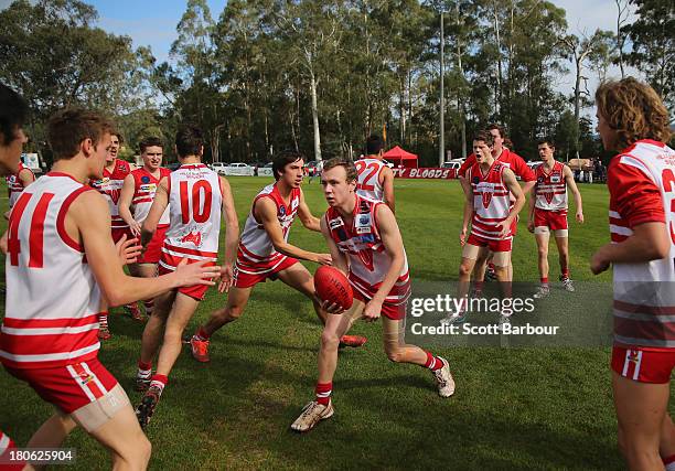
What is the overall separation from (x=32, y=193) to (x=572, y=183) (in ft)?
26.6

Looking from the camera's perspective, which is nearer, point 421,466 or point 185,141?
point 421,466

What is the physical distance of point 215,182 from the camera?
4.95 metres

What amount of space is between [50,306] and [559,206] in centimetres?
786

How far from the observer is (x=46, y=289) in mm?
2434

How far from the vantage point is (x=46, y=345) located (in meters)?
2.42

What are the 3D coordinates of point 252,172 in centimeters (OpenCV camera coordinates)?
(-892, -656, 5466)

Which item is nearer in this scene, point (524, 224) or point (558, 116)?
point (524, 224)

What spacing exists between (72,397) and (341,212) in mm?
2363

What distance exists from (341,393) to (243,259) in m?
1.81

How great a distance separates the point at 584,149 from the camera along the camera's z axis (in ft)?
174

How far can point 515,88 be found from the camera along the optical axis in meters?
55.0

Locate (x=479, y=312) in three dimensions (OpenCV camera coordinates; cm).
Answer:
(194, 106, 716)

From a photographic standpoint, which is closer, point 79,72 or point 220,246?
point 220,246

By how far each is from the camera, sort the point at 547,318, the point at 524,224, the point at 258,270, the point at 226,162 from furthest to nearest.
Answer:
the point at 226,162, the point at 524,224, the point at 547,318, the point at 258,270

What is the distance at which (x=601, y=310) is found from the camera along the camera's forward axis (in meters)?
7.43

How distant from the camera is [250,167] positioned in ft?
181

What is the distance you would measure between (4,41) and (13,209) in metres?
59.1

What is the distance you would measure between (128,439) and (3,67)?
59037mm

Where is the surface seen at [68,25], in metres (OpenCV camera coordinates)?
(-26.24, -20.47, 51.19)

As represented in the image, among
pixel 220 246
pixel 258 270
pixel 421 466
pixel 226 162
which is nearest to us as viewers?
pixel 421 466

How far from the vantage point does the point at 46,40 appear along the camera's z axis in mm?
50281

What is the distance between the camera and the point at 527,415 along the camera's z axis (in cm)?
430
